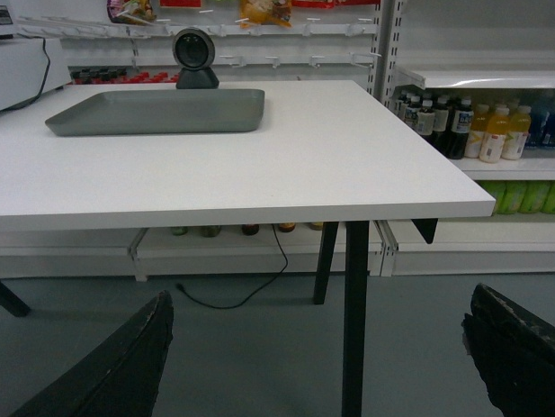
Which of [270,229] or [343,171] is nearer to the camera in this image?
[343,171]

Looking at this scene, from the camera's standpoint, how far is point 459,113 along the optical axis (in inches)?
48.51

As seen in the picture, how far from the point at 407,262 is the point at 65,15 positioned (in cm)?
156.8

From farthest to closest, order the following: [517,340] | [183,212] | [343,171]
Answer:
[343,171], [183,212], [517,340]

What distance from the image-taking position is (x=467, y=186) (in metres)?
0.408

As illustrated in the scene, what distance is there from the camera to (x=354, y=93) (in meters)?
0.860

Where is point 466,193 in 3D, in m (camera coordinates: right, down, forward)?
(0.209, -0.017, 0.392)

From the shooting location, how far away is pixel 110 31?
1.347 metres

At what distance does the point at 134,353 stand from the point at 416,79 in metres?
1.245

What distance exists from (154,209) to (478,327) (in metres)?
0.335

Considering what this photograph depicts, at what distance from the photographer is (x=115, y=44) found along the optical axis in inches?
54.53

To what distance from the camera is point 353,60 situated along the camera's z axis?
4.516 feet

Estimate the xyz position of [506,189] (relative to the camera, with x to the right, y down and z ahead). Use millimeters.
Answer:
(912, -76, 1401)

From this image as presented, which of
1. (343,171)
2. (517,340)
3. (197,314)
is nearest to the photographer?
(517,340)

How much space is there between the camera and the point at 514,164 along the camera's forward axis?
124.8 centimetres

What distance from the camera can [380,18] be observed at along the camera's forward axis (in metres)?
1.325

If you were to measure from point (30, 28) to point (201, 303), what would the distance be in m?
1.188

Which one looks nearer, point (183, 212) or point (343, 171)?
point (183, 212)

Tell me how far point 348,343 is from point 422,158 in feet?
1.312

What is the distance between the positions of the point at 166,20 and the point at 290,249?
3.125 feet

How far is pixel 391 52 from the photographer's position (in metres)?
1.369

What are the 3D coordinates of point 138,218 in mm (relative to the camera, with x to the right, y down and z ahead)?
(-143, 10, 373)

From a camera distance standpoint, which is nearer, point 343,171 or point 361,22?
point 343,171
